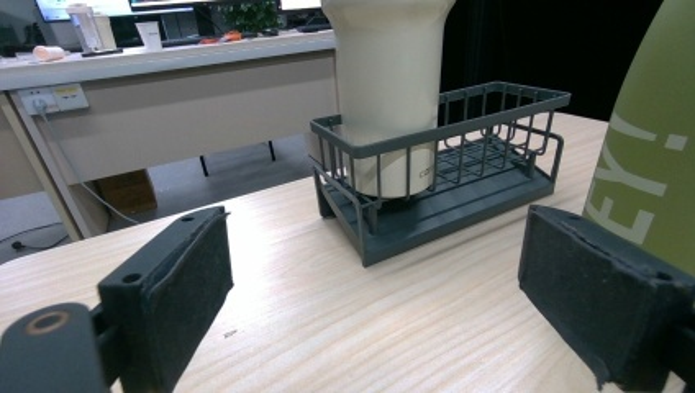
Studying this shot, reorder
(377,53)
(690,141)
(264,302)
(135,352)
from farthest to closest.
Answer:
(264,302) → (377,53) → (690,141) → (135,352)

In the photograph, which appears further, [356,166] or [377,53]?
[356,166]

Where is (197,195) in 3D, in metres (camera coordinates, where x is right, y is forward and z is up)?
(-0.793, 1.876, 0.006)

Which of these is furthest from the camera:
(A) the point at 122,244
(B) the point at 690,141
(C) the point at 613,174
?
(A) the point at 122,244

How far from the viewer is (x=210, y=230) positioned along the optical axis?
84mm

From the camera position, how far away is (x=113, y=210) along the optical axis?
5.417 ft

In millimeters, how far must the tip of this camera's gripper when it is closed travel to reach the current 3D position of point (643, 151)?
132

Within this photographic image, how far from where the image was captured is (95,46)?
1392 millimetres

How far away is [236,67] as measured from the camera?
1.42m

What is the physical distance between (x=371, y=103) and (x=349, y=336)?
16.3 cm

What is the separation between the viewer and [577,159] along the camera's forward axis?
464mm

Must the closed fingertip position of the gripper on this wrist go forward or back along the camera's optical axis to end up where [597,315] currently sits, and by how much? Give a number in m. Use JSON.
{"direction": "back", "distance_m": 0.044}

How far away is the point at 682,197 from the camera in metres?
0.15

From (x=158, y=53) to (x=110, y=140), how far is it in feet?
1.20

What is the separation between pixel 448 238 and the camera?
1.063ft

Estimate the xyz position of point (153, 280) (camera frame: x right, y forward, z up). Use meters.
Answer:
(-0.034, 0.061, -0.015)

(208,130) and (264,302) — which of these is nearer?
(264,302)

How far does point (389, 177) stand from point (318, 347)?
5.39 inches

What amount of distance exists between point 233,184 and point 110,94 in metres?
0.82

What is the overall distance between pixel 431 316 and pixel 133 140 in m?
1.43

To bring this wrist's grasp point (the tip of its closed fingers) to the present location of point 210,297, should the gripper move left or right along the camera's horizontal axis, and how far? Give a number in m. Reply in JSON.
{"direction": "left", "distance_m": 0.042}

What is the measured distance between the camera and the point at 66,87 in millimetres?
1171

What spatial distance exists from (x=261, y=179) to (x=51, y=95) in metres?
1.02

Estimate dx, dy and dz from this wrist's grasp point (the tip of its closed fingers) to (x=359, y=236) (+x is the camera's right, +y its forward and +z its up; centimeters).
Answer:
(0.0, 17.6, -2.5)

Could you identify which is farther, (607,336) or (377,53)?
(377,53)

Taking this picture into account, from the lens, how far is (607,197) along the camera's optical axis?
17.9 centimetres

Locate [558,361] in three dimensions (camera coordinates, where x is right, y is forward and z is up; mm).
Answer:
(123, 207, -96)
